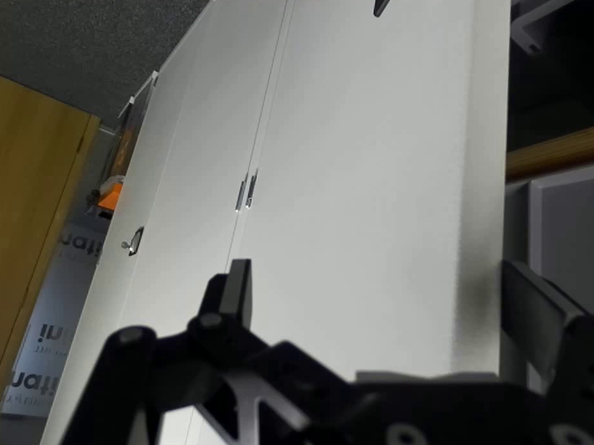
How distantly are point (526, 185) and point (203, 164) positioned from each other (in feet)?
2.73

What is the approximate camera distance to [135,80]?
2.36 m

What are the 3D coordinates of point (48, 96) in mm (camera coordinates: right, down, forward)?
(-1552, -788, 2684)

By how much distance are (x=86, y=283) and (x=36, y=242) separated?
15.50 inches

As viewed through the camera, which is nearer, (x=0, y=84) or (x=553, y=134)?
(x=553, y=134)

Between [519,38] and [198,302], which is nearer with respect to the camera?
[519,38]

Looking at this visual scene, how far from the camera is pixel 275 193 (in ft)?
2.37

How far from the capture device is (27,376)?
2493mm

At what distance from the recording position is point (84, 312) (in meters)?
1.74

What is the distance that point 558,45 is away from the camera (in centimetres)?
53.2

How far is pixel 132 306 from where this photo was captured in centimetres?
122.1

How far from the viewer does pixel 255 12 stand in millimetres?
1157

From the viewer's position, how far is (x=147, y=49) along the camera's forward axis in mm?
2087

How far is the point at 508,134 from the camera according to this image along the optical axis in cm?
117.6

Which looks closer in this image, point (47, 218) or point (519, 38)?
point (519, 38)

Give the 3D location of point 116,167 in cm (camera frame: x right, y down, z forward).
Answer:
(-91.5, -27.9, 218.8)

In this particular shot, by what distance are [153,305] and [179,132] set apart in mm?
612

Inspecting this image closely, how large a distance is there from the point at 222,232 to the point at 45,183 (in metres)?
2.23

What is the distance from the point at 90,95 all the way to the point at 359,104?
97.42 inches

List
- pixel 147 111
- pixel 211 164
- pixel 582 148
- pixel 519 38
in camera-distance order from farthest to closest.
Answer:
pixel 147 111 → pixel 211 164 → pixel 519 38 → pixel 582 148

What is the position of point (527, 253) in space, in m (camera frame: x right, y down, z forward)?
(0.200, 0.027, 0.388)

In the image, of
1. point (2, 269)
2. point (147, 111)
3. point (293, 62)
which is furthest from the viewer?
point (2, 269)

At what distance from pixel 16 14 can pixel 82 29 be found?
1.024ft
